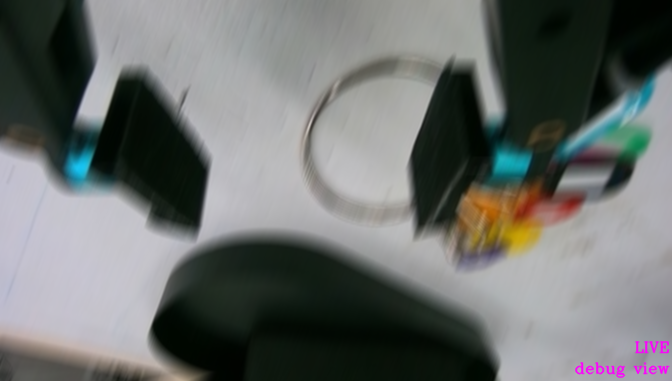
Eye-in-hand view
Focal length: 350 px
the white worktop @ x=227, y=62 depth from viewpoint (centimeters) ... 14
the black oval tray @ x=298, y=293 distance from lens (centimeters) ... 25
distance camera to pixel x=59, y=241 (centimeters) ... 20
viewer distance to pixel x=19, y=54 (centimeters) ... 5
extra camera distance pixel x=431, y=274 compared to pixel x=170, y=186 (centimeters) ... 15
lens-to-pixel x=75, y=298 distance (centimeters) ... 24
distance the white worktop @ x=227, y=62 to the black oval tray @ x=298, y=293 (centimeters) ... 17
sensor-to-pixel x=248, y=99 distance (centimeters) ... 15
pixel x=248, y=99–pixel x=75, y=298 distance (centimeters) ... 21
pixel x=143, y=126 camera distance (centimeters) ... 8
